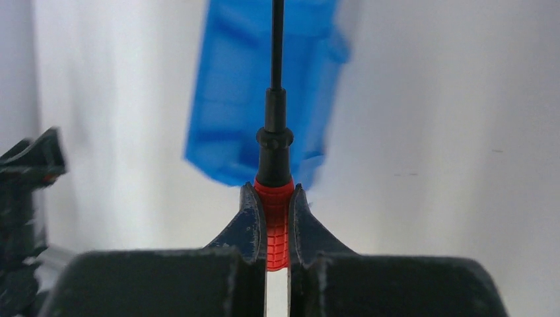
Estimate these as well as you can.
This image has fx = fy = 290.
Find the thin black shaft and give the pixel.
(277, 47)

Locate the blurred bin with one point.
(228, 99)

